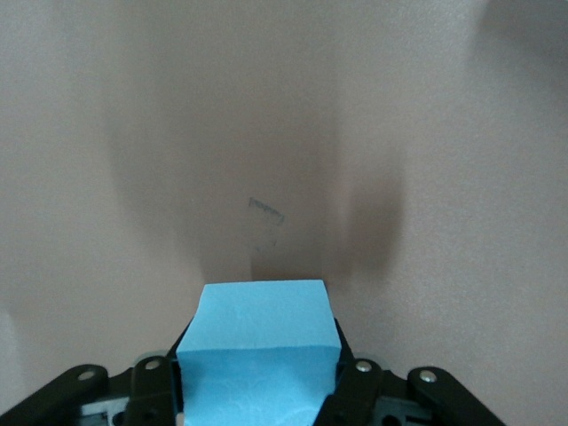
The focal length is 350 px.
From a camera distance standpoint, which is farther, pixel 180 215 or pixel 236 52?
pixel 180 215

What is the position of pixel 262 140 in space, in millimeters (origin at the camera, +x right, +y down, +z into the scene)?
(-12, -37, 166)

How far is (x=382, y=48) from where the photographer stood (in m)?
0.146

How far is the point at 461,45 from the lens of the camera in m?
0.140

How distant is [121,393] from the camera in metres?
0.106

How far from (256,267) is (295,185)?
4.8 cm

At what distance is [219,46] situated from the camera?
0.526ft

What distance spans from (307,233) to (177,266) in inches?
2.97

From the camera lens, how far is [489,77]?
0.140 m

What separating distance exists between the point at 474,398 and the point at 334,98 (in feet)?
0.407

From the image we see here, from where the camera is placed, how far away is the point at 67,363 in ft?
0.729

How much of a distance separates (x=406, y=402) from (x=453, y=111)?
0.115m

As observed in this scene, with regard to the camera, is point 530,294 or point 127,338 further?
point 127,338

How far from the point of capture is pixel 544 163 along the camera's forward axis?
0.471 ft

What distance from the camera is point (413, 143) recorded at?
152 mm

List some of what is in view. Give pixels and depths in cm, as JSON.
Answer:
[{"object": "light blue block", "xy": [258, 345], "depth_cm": 11.8}]

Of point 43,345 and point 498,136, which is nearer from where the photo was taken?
point 498,136

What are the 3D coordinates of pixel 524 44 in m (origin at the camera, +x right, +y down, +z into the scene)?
(0.094, -0.068, 0.135)
